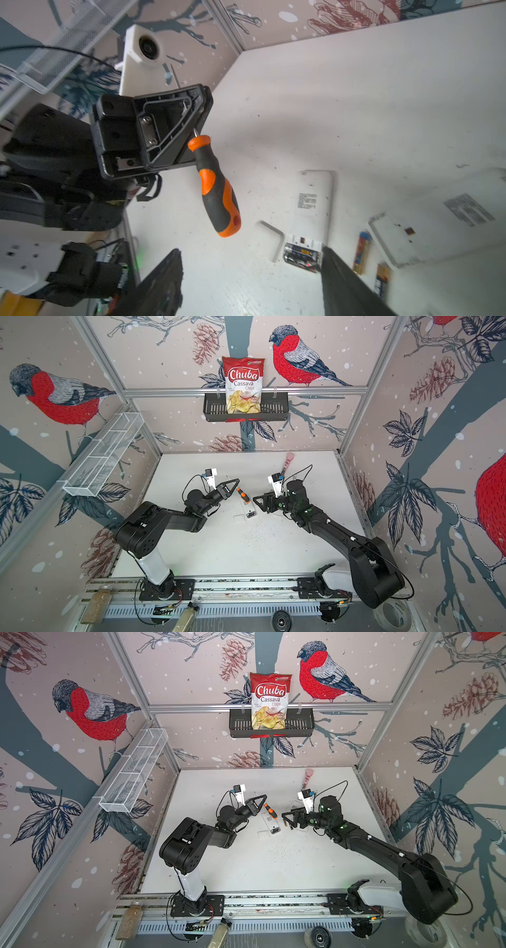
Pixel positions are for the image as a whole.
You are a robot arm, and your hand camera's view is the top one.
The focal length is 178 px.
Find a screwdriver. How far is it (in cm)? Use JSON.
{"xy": [216, 192], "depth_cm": 13.8}
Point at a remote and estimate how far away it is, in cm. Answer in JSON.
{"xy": [311, 208], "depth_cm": 24.5}
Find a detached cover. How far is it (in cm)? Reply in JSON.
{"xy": [269, 240], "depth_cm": 26.3}
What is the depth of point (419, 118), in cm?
24.2
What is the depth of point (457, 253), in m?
0.158
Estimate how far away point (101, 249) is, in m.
0.515
